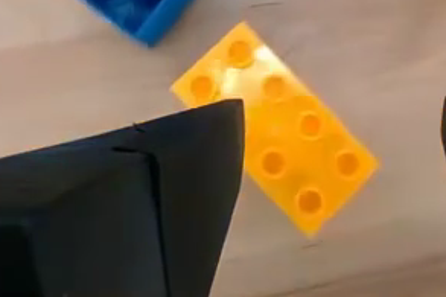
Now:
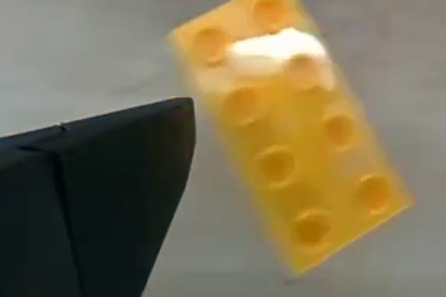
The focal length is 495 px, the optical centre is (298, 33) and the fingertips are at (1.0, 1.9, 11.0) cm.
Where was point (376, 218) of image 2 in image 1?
[356, 181]
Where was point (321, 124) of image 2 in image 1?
[297, 124]
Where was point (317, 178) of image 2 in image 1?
[303, 164]
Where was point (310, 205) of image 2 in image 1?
[303, 184]
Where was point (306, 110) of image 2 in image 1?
[283, 117]
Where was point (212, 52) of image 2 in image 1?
[207, 93]
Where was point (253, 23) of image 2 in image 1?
[230, 64]
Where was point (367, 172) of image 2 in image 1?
[338, 151]
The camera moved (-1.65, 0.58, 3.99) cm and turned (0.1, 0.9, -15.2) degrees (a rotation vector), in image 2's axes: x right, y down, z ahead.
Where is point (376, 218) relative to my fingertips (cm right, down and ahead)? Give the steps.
Same point in image 1: (356, 181)
Lens distortion: small
Without the rotation = (356, 181) rotated by (-0.1, -0.9, 15.2) degrees = (307, 191)
Parallax in x = 307 - 376 = -69 px
Pixels from centre = 307 - 298 = 9 px
Depth = (focal length * move right - pixels from centre * move ahead) / parallax = (495 * (-1.65) - 9 * 3.99) / (-69) = (-816.75 - 35.91) / (-69) = -852.66 / (-69) = 12.4 cm
Right of the camera = (x - centre x) * depth / focal length = (376 - 298) * 12.4 / 495 = 2.0 cm
Down from the camera = (y - centre y) * depth / focal length = (218 - 33) * 12.4 / 495 = 4.6 cm
Offset = (right, down, depth) - fingertips = (2.0, 4.6, 12.4) - (1.0, 1.9, 11.0) = (1.0, 2.7, 1.4) cm
Between the fingers? no
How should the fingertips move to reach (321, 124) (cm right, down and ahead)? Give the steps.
Same point in image 1: (297, 124)
Lens distortion: small
Without the rotation = (297, 124) rotated by (-0.1, -0.9, 15.2) degrees = (265, 120)
Parallax in x = 265 - 321 = -56 px
Pixels from centre = 265 - 298 = -33 px
Depth = (focal length * move right - pixels from centre * move ahead) / parallax = (495 * (-1.65) - (-33) * 3.99) / (-56) = (-816.75 - (-131.67)) / (-56) = -685.08 / (-56) = 12.2 cm
Right of the camera = (x - centre x) * depth / focal length = (321 - 298) * 12.2 / 495 = 0.6 cm
Down from the camera = (y - centre y) * depth / focal length = (124 - 33) * 12.2 / 495 = 2.2 cm
Offset = (right, down, depth) - fingertips = (0.6, 2.2, 12.2) - (1.0, 1.9, 11.0) = (-0.4, 0.3, 1.2) cm
Between the fingers? maybe
